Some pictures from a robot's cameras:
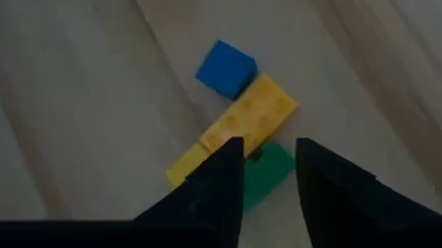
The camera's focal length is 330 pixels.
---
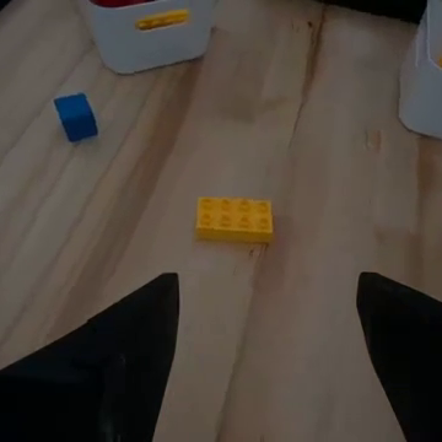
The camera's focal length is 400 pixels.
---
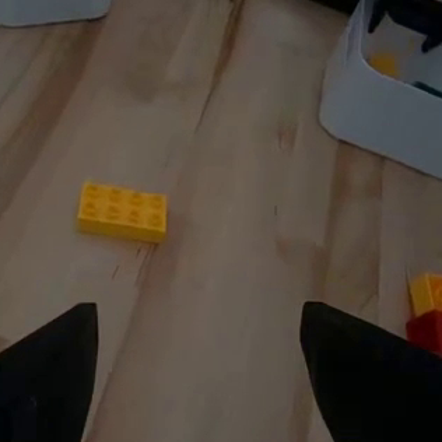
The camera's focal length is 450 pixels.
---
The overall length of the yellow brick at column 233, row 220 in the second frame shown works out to 0.066 metres.
